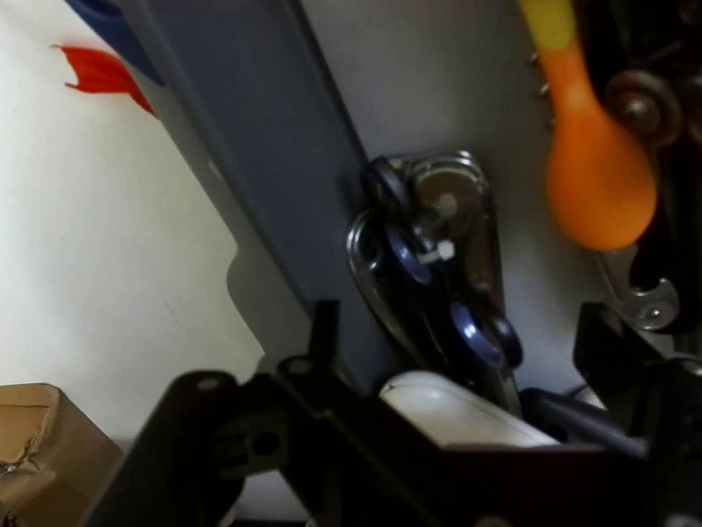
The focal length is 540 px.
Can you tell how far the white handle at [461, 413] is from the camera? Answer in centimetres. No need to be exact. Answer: The white handle at [461, 413] sits about 18cm away.
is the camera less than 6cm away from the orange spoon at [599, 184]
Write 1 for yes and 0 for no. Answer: 0
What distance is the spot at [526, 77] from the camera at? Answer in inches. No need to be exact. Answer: 6in.
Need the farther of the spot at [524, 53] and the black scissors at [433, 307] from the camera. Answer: My answer is the black scissors at [433, 307].
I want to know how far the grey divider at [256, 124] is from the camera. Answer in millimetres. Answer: Roughly 139mm from the viewpoint.
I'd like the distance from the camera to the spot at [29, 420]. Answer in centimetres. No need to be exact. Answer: Around 34cm.
